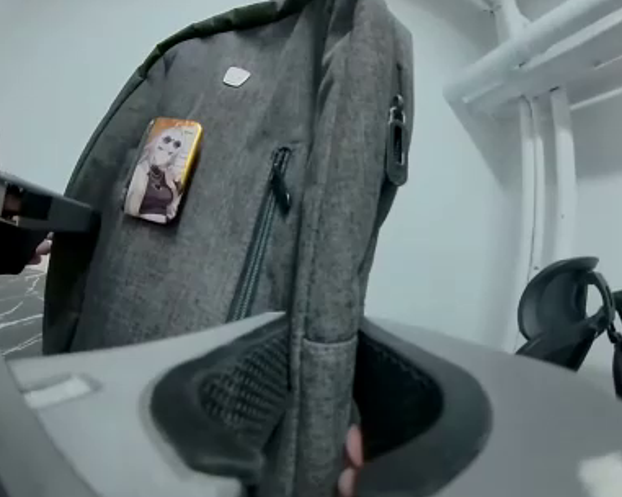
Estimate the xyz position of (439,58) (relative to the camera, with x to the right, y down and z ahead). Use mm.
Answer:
(781, -1112, 1076)

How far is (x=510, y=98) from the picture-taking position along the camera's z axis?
91.5 cm

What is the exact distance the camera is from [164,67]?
167mm

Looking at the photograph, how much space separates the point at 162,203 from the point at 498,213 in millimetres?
1688

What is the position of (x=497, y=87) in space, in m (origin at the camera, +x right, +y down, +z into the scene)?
(0.988, -0.801, 0.906)

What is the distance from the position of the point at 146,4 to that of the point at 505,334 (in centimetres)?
266.5

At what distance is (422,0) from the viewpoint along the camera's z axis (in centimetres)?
100.2

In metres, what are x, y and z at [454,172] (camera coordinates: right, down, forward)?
(0.786, -0.388, 1.169)

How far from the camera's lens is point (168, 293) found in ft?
0.463

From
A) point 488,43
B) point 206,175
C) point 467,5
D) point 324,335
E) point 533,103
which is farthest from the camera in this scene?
point 488,43

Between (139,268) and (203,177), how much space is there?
7.3cm

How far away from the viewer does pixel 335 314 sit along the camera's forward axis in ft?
0.303

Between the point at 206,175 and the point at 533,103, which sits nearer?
the point at 206,175

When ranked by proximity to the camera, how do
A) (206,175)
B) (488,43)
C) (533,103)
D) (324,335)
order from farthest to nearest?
(488,43) → (533,103) → (206,175) → (324,335)

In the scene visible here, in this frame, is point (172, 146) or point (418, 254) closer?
point (172, 146)

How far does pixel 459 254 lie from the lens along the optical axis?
1.221 m

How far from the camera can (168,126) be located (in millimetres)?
145

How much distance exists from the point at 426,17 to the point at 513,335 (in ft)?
6.543

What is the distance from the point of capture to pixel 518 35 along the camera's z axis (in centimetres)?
58.6

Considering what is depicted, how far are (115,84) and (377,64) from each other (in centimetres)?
127.7

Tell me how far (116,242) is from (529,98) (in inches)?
64.23

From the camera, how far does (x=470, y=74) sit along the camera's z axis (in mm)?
915

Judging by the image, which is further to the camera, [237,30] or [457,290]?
[457,290]
